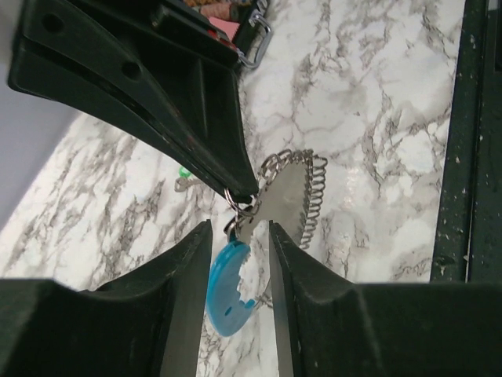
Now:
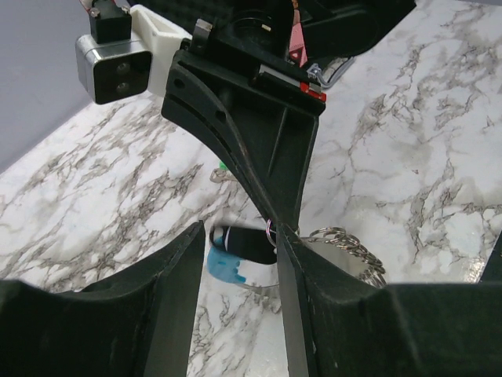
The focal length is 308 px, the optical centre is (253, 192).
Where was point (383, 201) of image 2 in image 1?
[336, 151]
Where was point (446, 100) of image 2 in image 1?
[366, 39]
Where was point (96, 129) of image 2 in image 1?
[59, 184]
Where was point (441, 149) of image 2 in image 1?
[373, 85]
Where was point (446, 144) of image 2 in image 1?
[377, 78]
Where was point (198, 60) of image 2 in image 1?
moved
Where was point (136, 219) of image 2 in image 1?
[119, 252]
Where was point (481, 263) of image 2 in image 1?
[439, 174]
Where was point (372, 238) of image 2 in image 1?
[335, 188]
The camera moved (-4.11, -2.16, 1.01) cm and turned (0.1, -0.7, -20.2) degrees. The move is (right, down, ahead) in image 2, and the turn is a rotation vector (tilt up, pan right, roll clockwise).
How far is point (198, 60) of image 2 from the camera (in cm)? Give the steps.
Match in image 1: it moved, so can't triangulate
Depth ≈ 18.5 cm
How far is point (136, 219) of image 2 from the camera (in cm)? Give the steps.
Match in image 1: (119, 252)
Lens distortion: small
Without the rotation = (119, 252) rotated by (-0.1, 0.7, 20.2) degrees = (111, 203)
Disparity in x = 111 − 136 = -25 px
Pixels from centre = 111 − 253 = -142 px
Depth = (focal length × move right − pixels from centre × move ahead) ÷ disparity = (308 × (-4.11) − (-142) × 1.01) ÷ (-25) = (-1265.88 − (-143.42)) ÷ (-25) = -1122.46 ÷ (-25) = 44.9 cm
